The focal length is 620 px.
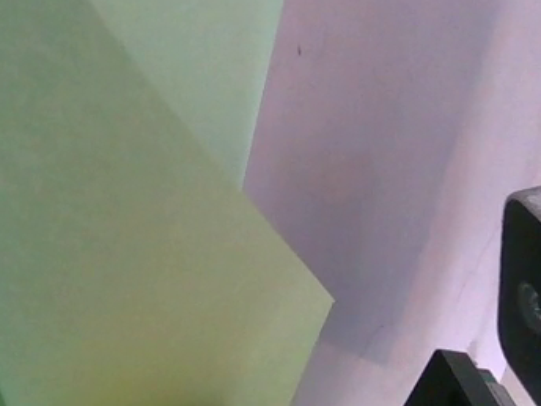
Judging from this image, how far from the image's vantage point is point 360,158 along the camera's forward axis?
167mm

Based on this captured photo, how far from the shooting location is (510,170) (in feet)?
1.109

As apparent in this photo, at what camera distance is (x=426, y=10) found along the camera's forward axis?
0.175 meters

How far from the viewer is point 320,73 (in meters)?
0.136

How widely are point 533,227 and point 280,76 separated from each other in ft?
0.176

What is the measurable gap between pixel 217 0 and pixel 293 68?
29 millimetres

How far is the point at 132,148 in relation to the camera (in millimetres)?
80

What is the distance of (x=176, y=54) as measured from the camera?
0.314ft

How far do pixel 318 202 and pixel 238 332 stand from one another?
0.202ft

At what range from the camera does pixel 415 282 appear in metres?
0.252

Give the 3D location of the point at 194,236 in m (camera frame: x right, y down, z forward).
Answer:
(-0.011, 0.005, 0.089)

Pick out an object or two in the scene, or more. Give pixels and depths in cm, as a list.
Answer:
- pale worktop (447, 85): 21.0 cm
- paper (87, 244): 7.8 cm

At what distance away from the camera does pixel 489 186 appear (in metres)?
0.308

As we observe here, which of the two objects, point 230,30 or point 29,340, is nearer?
point 29,340

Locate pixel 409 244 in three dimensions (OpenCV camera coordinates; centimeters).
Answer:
(4.9, 1.5, 22.8)

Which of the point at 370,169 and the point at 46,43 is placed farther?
the point at 370,169

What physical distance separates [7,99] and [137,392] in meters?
0.048

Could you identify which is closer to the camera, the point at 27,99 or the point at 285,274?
the point at 27,99
